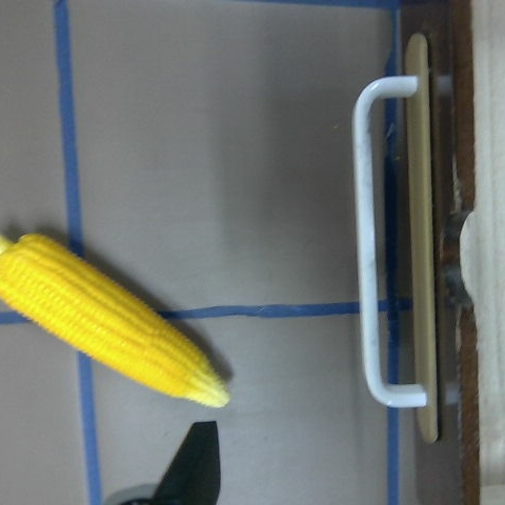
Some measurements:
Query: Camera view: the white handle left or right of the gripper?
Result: right
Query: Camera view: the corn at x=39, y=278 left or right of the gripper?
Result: left
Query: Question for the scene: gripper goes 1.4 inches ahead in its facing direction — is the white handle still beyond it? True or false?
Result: true
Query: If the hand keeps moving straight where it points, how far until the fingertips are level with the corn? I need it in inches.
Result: 6.4 inches
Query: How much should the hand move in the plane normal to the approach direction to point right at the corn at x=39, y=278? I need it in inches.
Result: left: 8.0 inches / up: 0.9 inches
